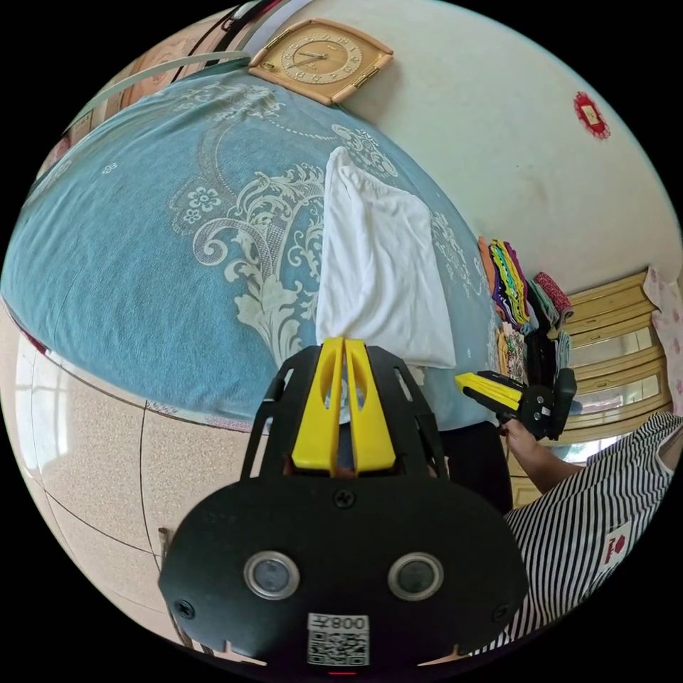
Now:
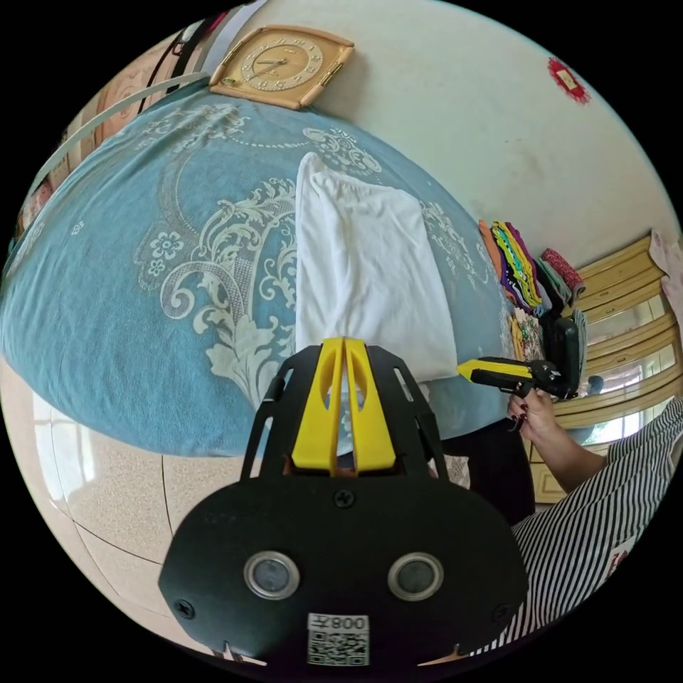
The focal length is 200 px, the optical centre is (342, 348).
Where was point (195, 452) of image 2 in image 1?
[202, 401]
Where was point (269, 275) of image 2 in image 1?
[298, 245]
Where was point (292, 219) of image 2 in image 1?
[319, 202]
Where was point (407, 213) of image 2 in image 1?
[417, 217]
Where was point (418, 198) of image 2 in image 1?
[428, 206]
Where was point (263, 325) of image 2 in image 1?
[289, 287]
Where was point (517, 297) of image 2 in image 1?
[506, 313]
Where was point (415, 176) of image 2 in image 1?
[426, 187]
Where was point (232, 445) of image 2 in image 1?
[246, 394]
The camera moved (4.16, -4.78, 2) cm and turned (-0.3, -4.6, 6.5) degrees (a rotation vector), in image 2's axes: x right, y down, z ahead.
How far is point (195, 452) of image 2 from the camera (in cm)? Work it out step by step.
Match in image 1: (202, 401)
Lens distortion: too large to triangulate
Depth: about 18.1 cm
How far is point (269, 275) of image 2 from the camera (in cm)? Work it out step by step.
Match in image 1: (298, 245)
Lens distortion: too large to triangulate
Depth: about 26.7 cm
